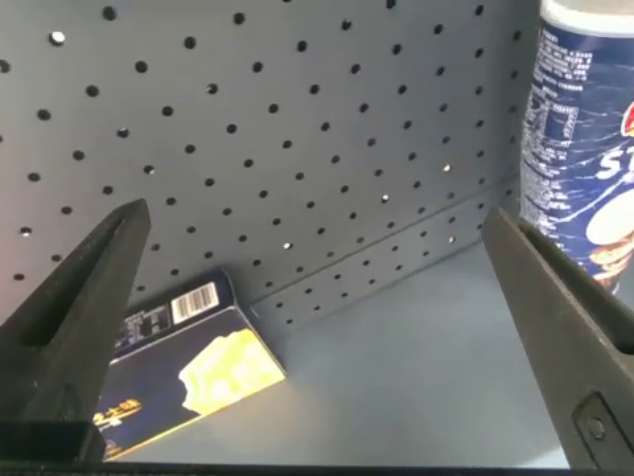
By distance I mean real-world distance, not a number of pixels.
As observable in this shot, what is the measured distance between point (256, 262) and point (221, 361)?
0.230ft

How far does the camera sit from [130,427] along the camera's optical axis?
29.4 cm

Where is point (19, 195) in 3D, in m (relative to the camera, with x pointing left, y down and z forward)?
(0.147, -0.021, 0.202)

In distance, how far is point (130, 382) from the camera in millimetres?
264

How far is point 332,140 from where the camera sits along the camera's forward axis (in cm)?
25.4

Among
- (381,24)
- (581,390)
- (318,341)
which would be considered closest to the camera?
(581,390)

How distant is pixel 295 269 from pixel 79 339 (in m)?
0.230

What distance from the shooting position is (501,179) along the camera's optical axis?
32.9 cm

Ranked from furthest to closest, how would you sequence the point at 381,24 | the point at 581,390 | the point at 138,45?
1. the point at 381,24
2. the point at 138,45
3. the point at 581,390

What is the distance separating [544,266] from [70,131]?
19.8cm

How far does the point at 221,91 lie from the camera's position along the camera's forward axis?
0.689 feet

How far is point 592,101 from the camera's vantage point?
0.669 feet

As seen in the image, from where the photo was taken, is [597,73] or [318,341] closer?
[597,73]

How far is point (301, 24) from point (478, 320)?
0.785ft

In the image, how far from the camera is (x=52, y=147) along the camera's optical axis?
19.5 cm

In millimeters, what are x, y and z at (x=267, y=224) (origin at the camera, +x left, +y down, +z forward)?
(32, -9, 275)

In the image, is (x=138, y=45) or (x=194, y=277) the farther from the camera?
(x=194, y=277)

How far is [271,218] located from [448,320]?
15.9cm

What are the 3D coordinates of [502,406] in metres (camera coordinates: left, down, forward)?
(-0.119, 0.109, 0.287)

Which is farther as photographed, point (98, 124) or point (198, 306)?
point (198, 306)

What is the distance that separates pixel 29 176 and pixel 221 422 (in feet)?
0.708

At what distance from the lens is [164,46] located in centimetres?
18.7

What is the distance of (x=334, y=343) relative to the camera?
0.340 m
